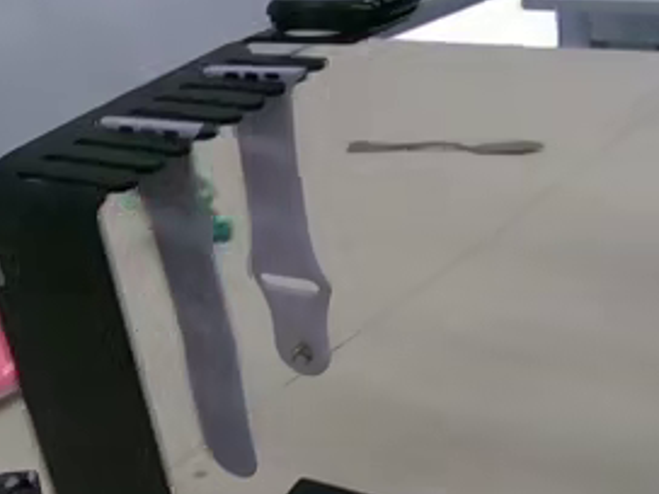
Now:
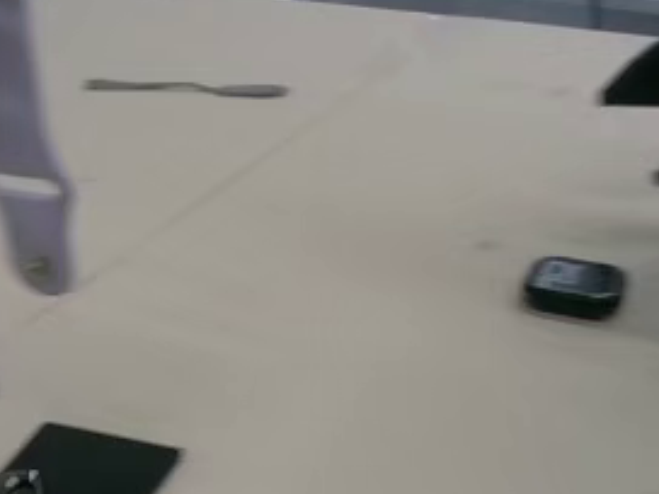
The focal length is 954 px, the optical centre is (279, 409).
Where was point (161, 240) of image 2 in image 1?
[415, 304]
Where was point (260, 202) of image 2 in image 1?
[512, 264]
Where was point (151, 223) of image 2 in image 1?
[406, 287]
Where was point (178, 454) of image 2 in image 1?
out of view
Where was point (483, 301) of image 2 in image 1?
out of view
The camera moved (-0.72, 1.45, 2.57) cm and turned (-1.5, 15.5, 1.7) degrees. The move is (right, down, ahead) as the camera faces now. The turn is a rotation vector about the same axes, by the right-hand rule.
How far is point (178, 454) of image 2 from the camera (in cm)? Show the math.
Same point in image 1: out of view, so can't triangulate
Depth by eye: about 32.8 cm
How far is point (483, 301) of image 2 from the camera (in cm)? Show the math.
Same point in image 1: out of view, so can't triangulate
Depth by eye: about 40.1 cm
